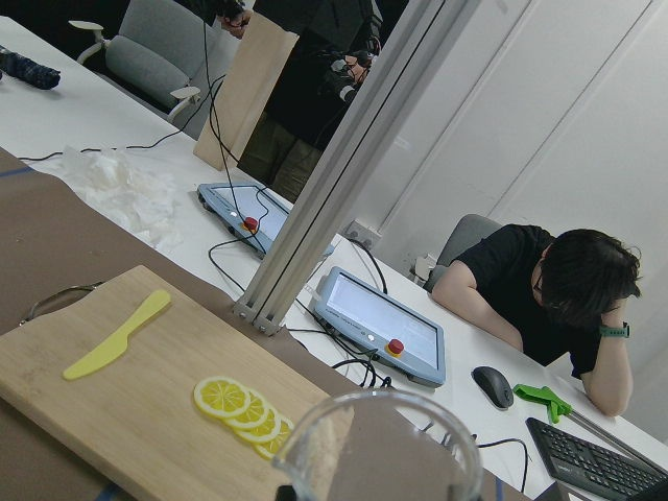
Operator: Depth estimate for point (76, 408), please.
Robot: Maybe 42.4 centimetres.
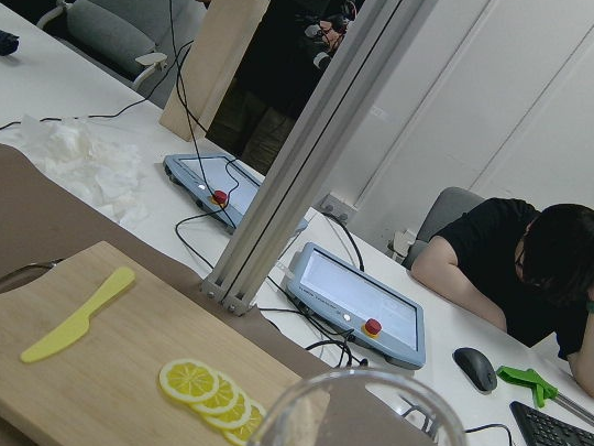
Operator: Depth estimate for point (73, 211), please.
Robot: Maybe 67.5 centimetres.
